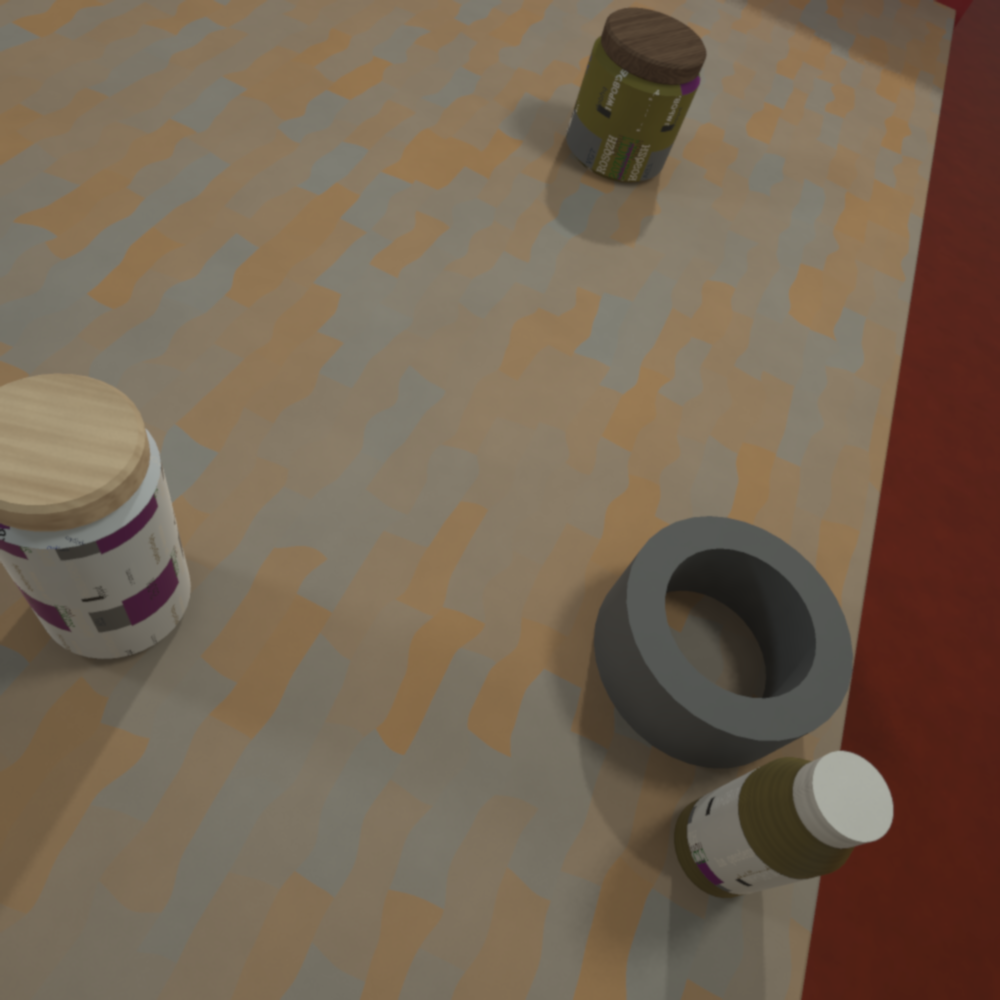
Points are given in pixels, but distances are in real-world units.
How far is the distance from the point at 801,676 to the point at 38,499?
321 millimetres

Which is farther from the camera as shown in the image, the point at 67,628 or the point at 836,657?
the point at 836,657

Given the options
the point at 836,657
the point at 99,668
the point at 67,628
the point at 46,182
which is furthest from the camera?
the point at 46,182

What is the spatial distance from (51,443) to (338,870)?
0.648 ft

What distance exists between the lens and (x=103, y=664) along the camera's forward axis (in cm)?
33.9

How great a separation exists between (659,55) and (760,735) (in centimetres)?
46.4

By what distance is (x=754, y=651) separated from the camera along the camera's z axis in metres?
0.415

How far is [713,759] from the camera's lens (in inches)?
14.28

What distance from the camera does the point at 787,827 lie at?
27.9 cm

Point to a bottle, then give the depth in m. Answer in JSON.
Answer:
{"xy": [782, 824], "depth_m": 0.280}

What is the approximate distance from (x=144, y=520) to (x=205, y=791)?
12.2cm

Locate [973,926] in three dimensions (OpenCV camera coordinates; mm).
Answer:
(652, 587, 1071)

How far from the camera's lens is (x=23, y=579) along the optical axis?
278mm

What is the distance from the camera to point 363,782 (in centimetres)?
33.6

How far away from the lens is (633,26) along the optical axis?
0.561 meters

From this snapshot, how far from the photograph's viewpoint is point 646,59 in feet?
1.776

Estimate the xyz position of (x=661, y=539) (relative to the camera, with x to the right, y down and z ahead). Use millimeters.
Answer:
(79, 19, 381)
